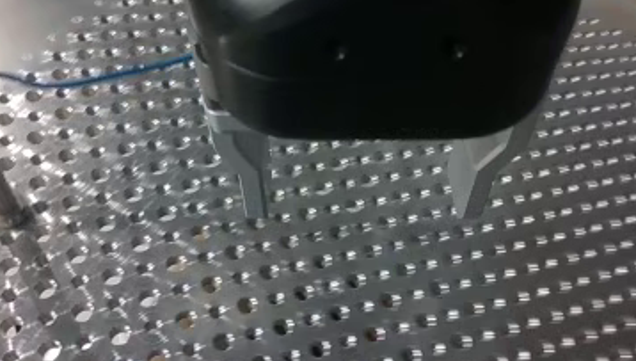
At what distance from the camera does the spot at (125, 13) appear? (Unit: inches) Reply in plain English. Looking through the camera, the spot at (125, 13) is about 13.5 inches away.
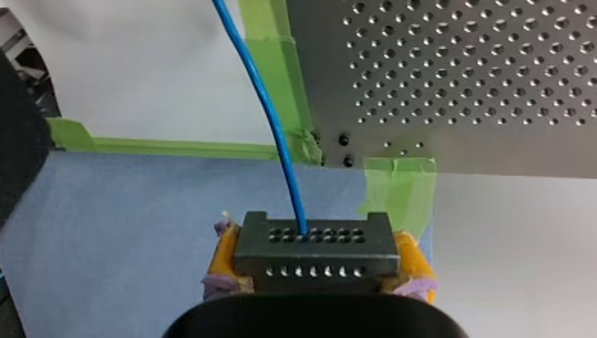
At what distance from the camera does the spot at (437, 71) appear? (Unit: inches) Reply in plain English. Looking through the camera, the spot at (437, 71) is about 14.6 inches away.
